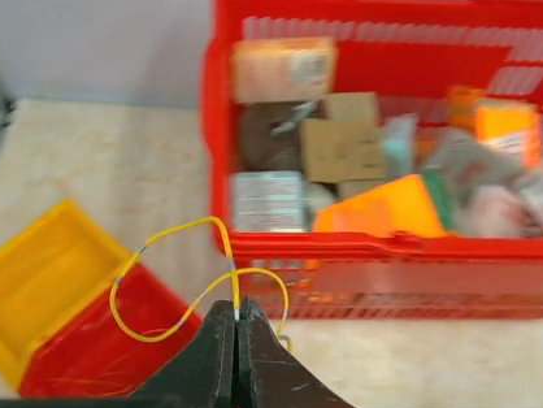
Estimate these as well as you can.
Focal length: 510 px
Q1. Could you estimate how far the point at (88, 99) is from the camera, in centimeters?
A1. 76.1

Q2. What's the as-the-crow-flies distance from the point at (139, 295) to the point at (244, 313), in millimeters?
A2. 450

